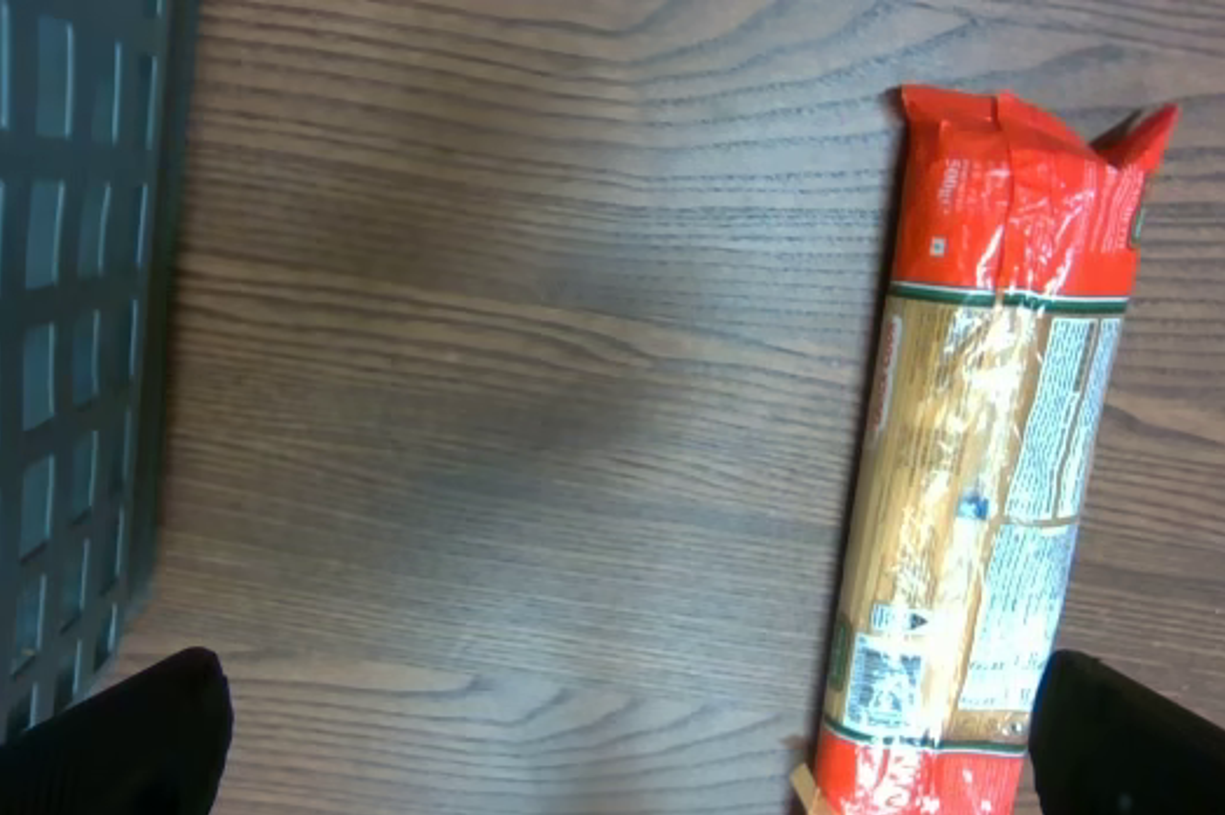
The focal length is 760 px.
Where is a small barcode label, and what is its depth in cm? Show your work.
Location: (884, 699)
Endpoints: (851, 682), (918, 691)
Size in pixels = √((918 − 851)² + (691 − 682)²) = 68 px
True size ≈ 2.5 cm
Depth = focal length × true size / size in pixels = 760 × 2.5 / 68 = 27.9 cm
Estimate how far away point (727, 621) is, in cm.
32.2
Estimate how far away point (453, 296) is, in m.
0.285
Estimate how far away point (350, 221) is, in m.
0.277
